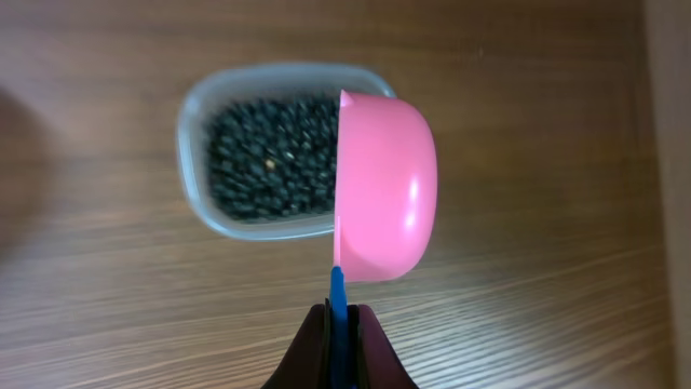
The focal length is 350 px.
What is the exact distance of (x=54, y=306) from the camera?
0.27 metres

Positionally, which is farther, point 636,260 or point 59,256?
point 636,260

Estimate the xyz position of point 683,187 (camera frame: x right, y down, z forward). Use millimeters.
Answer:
(442, -8, 448)

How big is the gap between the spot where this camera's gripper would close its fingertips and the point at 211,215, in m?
0.16

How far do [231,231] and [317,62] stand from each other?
18.3cm

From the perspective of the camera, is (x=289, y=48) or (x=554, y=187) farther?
(x=554, y=187)

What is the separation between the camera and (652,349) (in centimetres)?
45.4

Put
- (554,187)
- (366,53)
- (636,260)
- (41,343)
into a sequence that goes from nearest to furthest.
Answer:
(41,343)
(366,53)
(554,187)
(636,260)

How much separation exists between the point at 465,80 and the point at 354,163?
311mm

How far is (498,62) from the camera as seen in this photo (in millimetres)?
385

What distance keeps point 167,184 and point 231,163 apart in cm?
7.9

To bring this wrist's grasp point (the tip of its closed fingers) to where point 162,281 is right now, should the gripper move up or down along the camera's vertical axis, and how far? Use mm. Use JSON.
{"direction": "down", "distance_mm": 37}

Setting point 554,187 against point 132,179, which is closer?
point 132,179

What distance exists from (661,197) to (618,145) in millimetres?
102

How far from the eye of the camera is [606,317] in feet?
1.41

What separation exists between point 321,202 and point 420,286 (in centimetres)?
15.3

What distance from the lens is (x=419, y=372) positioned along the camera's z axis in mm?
355

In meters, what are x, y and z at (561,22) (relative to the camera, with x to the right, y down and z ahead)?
(0.261, -0.204, 0.412)

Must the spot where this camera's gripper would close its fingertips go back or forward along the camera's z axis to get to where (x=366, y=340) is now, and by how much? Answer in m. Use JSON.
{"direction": "back", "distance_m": 0.024}

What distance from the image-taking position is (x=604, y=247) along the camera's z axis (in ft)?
1.41

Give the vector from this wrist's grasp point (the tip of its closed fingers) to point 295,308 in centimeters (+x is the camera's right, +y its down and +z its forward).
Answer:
(-4.2, 6.9, 22.3)

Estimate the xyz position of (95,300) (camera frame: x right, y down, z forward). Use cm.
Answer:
(-19.4, 8.4, 27.2)

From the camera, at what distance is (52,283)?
0.867 ft

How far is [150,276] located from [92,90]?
0.506 ft

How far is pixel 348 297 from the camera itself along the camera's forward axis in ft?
1.09

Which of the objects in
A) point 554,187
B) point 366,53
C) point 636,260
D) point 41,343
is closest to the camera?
point 41,343

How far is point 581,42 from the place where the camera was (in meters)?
0.42
